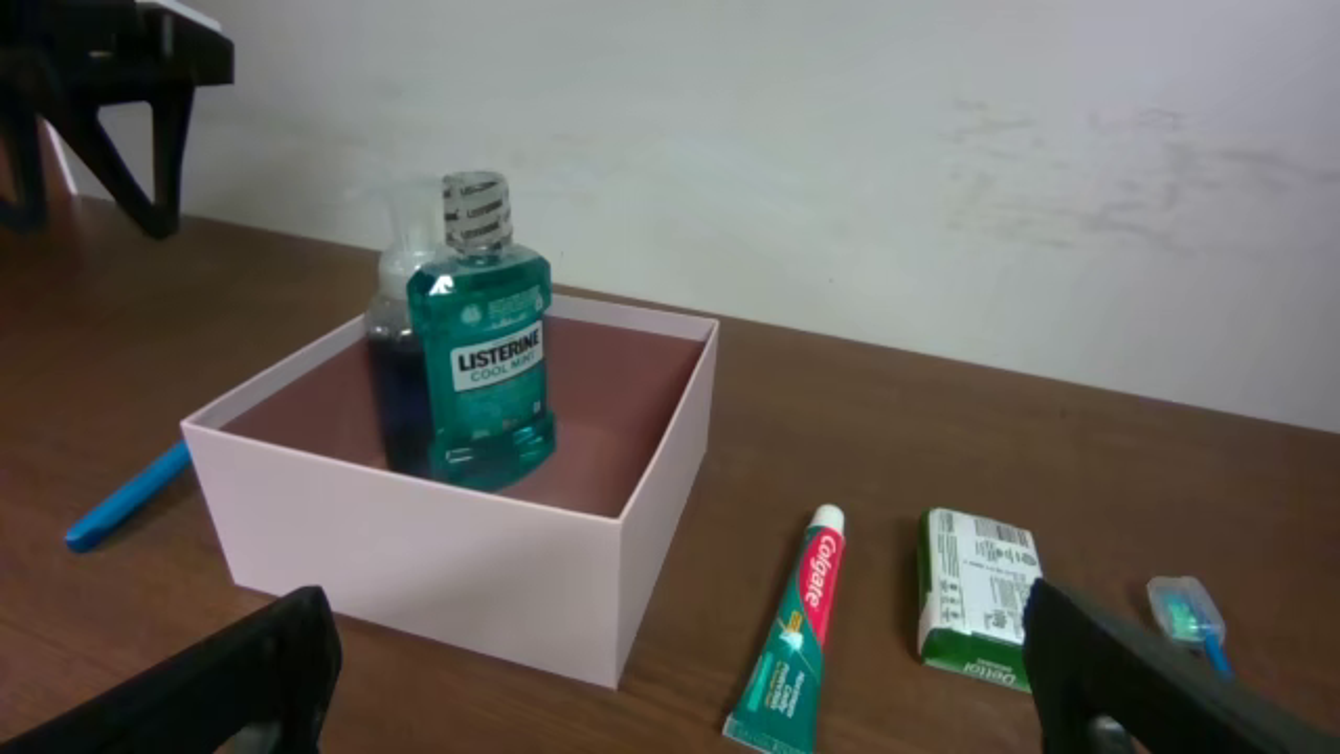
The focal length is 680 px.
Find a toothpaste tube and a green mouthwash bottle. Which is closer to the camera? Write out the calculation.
Toothpaste tube: pixel (775, 719), depth ≈ 26.4 cm
Green mouthwash bottle: pixel (482, 294), depth ≈ 33.7 cm
Depths: 26.4 < 33.7
Closer: toothpaste tube
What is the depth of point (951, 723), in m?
0.28
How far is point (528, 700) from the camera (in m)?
0.28
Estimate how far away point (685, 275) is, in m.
0.65
